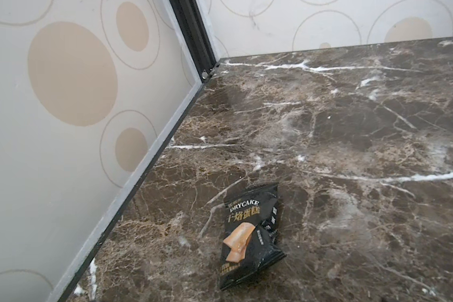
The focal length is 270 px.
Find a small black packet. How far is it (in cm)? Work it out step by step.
Position in the image: (251, 253)
Edges: (243, 192), (253, 276)
Size in pixels = √((253 − 243)² + (276 − 192)²) = 85 px
Actual size ≈ 6.6 cm
Distance = focal length × actual size / size in pixels = 270 × 6.6 / 85 = 21.0 cm
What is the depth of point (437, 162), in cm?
22.6
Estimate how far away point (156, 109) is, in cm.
42.9
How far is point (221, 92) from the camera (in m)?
0.392
